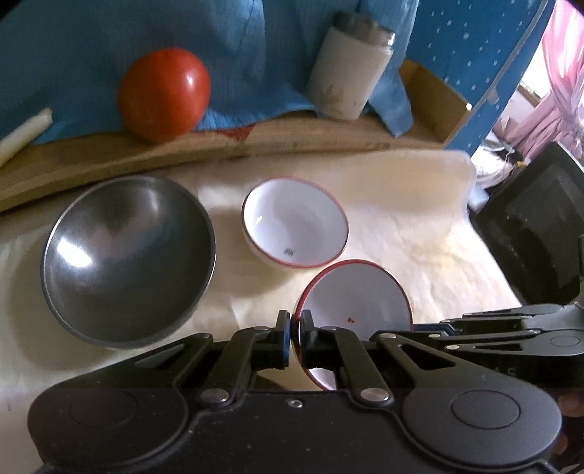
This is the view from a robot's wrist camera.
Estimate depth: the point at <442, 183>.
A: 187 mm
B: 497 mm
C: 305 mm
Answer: C: 305 mm
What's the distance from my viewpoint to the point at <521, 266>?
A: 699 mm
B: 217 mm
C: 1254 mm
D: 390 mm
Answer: A: 699 mm
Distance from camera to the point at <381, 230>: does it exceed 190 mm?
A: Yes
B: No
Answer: A: Yes
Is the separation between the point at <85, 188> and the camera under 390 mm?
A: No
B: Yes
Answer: B: Yes
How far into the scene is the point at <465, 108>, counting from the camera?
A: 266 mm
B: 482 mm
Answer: A: 266 mm
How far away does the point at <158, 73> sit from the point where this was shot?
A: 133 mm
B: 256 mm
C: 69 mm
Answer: A: 133 mm
